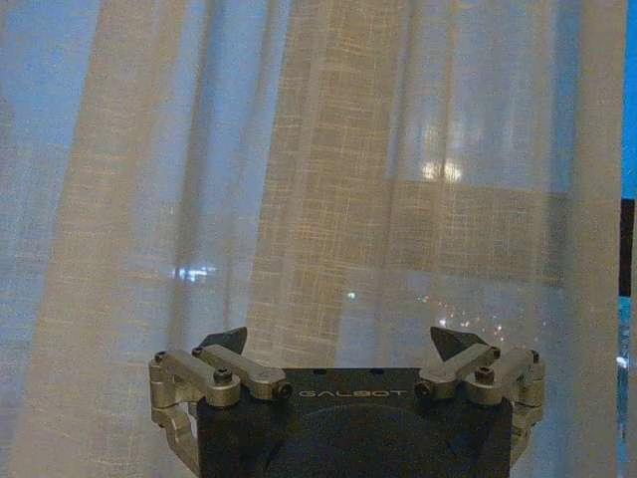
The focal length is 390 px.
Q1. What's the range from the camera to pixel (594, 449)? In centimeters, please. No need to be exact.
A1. 23 centimeters from the camera.

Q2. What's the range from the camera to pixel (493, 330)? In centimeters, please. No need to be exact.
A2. 25 centimeters from the camera.

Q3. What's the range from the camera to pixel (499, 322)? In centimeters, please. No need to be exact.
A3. 25 centimeters from the camera.

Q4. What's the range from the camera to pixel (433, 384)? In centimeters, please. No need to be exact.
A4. 11 centimeters from the camera.

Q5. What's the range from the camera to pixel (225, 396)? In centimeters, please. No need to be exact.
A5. 11 centimeters from the camera.

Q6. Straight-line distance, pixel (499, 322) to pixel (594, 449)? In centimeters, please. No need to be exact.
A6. roughly 9 centimeters

